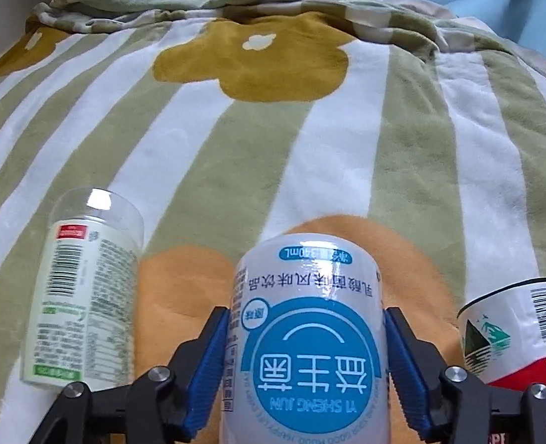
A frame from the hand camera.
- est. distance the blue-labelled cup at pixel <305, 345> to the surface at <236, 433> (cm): 3.6
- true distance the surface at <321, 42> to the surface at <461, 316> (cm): 33.8
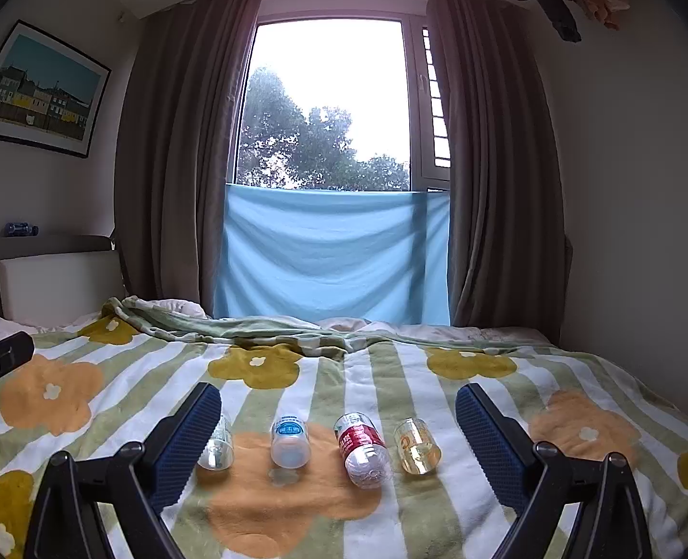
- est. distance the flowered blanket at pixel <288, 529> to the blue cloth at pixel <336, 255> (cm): 114.8
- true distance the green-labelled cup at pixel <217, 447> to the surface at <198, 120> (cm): 125.5
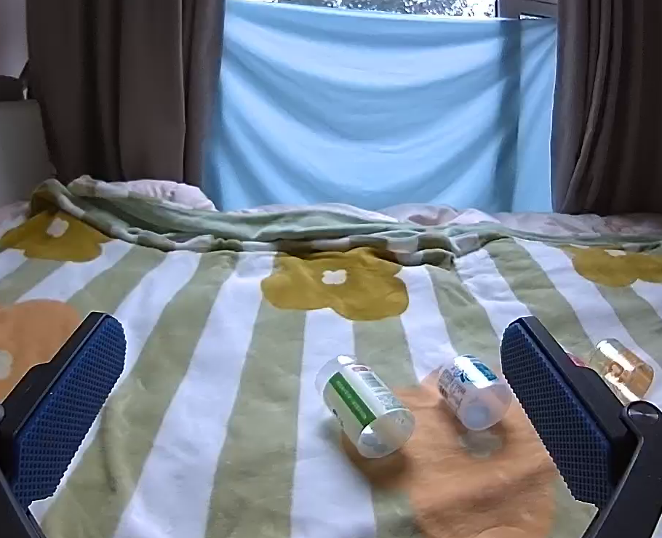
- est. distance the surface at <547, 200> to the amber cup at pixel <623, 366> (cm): 101.5
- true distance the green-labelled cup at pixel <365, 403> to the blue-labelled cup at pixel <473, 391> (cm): 11.6
